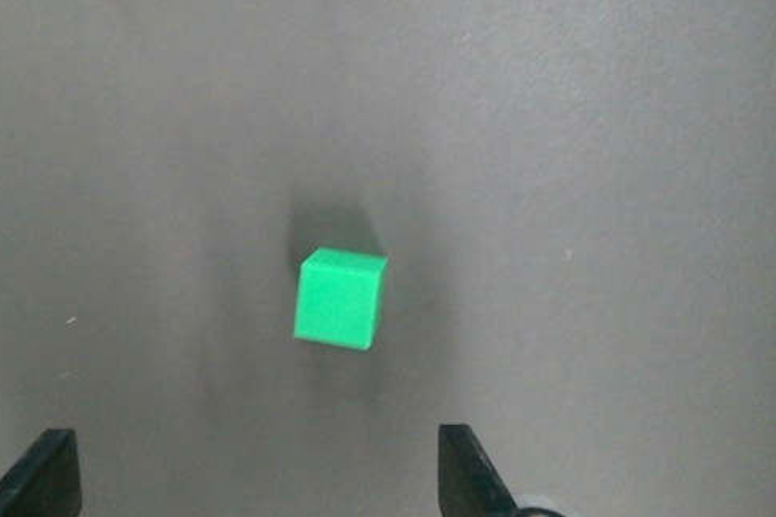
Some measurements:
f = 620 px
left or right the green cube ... right
